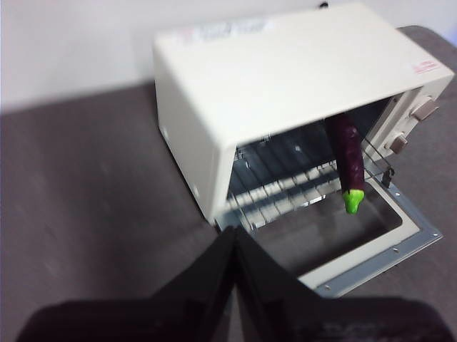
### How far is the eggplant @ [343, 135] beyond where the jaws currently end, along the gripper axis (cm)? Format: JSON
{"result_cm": 34}

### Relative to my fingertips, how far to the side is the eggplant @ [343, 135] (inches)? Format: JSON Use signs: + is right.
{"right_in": 6}

